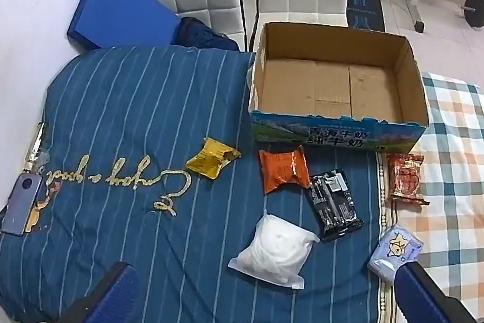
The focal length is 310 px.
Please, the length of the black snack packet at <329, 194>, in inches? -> 4.8 inches
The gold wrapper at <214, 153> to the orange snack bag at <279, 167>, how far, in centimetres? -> 12.7 centimetres
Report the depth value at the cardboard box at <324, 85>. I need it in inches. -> 26.8 inches
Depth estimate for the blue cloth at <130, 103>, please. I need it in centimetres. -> 65.9 centimetres
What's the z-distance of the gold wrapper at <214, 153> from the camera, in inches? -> 23.2 inches
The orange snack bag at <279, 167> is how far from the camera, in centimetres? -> 57.8 centimetres
